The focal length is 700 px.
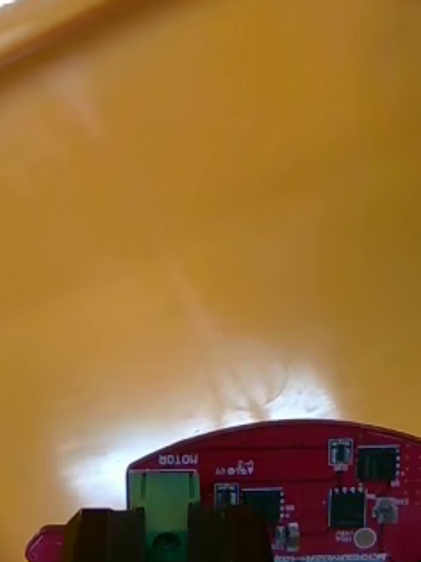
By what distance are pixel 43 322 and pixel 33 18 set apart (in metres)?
0.131

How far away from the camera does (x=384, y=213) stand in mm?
232

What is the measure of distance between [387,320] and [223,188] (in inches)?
2.98

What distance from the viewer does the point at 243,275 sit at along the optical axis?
0.242m

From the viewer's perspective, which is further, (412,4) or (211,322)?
(211,322)

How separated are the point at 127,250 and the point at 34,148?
0.046 metres

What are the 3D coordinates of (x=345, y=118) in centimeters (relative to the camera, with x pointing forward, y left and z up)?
(21.7, -4.2, 5.1)

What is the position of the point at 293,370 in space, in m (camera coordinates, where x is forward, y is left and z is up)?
(0.260, -0.030, -0.032)

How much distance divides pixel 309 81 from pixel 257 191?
0.128ft

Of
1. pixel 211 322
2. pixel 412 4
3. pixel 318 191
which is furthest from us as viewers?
pixel 211 322

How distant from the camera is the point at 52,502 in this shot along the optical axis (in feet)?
0.948

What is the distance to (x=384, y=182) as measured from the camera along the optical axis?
0.745 ft

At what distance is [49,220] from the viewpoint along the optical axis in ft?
0.759

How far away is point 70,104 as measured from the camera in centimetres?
21.3

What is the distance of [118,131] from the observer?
21.8 cm

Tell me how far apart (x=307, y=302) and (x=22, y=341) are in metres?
0.102

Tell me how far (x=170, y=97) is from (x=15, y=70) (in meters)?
0.049

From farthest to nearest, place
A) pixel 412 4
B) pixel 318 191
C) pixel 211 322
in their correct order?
pixel 211 322
pixel 318 191
pixel 412 4

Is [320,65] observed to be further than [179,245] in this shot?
No

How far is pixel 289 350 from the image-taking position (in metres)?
0.256

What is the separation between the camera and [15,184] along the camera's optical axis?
225 millimetres

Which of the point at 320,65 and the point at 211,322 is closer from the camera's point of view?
the point at 320,65

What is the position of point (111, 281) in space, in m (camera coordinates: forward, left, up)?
(0.242, 0.034, 0.000)
